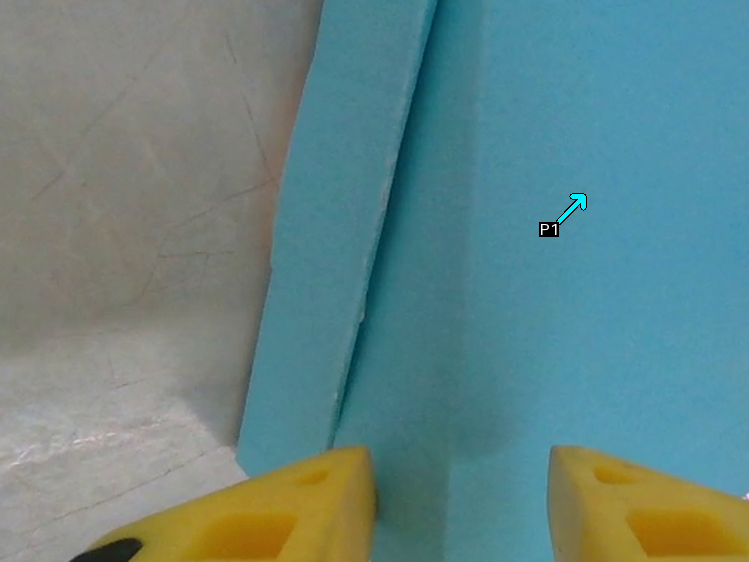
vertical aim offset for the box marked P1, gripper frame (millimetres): up by 34
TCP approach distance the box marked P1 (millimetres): 35
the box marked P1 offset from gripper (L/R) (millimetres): right by 23
